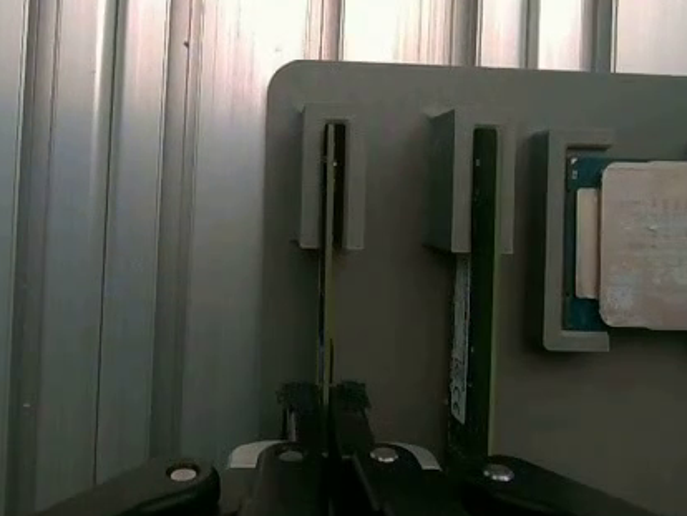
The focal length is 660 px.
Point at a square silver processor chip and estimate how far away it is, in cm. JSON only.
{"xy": [674, 219], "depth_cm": 16.7}
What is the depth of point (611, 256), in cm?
16.7
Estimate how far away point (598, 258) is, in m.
0.17
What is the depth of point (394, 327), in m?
0.18
